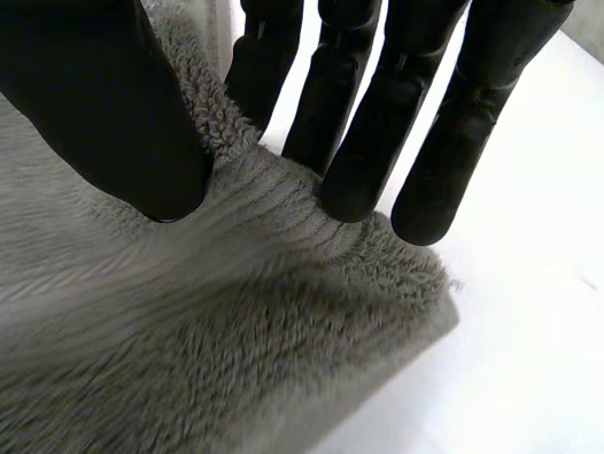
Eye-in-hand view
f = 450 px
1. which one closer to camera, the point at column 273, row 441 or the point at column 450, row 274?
The point at column 273, row 441
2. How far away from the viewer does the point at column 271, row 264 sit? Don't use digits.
Fifteen centimetres
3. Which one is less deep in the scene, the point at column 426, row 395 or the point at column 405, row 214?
The point at column 405, row 214
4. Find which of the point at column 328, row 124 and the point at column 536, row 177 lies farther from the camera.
The point at column 536, row 177
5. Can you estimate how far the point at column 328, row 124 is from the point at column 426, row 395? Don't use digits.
Eleven centimetres
